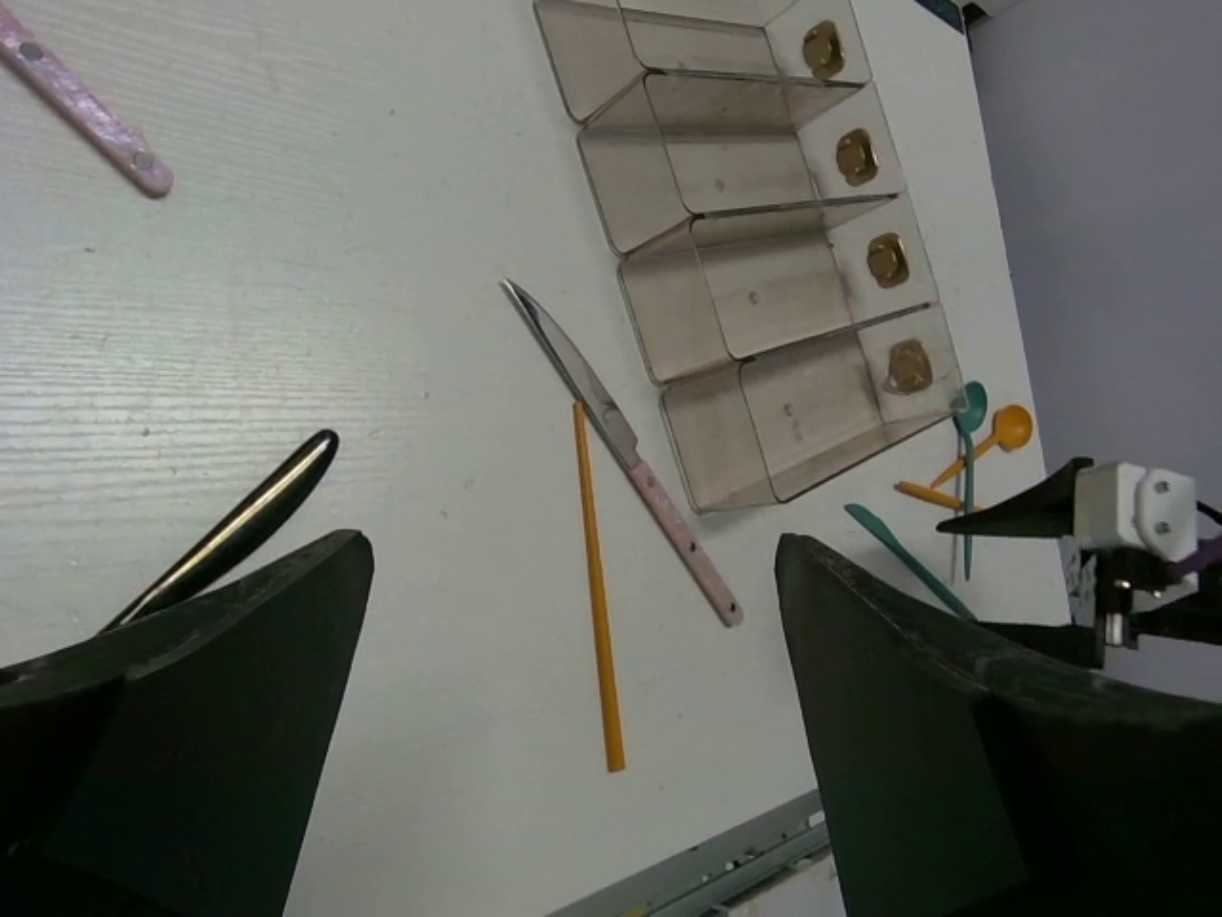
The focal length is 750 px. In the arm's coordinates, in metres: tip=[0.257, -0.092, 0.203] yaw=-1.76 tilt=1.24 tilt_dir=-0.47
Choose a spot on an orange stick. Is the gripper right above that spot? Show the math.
Orange stick: at (613, 734)
Where the gripper would land: (284, 601)
Gap right in the image ≈ 0.167 m
Gap up in the image ≈ -0.059 m
Image right, in the arm's axes = (cos(yaw), sin(yaw)) = (cos(-1.76), sin(-1.76)) = (-0.188, -0.982)
Image up, in the arm's axes = (-sin(yaw), cos(yaw)) = (0.982, -0.188)
Move = gap right × image right + gap up × image up = 0.167 × (-0.188, -0.982) + (-0.059) × (0.982, -0.188) = (-0.089, -0.153) m
Target = tip + move = (0.257, -0.092) + (-0.089, -0.153) = (0.168, -0.245) m
Distance to move = √((-0.089)² + (-0.153)²) = 0.177 m
Lined up (within 0.02 m)? 0.177 ≥ 0.02, so no
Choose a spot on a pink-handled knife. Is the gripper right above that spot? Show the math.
Pink-handled knife: at (117, 144)
Where the gripper would land: (284, 601)
Gap right in the image ≈ -0.081 m
Gap up in the image ≈ 0.165 m
Image right, in the arm's axes = (cos(yaw), sin(yaw)) = (cos(-1.76), sin(-1.76)) = (-0.188, -0.982)
Image up, in the arm's axes = (-sin(yaw), cos(yaw)) = (0.982, -0.188)
Move = gap right × image right + gap up × image up = -0.081 × (-0.188, -0.982) + 0.165 × (0.982, -0.188) = (0.177, 0.049) m
Target = tip + move = (0.257, -0.092) + (0.177, 0.049) = (0.434, -0.043) m
Distance to move = √(0.177² + 0.049²) = 0.184 m
Lined up (within 0.02 m)? 0.184 ≥ 0.02, so no
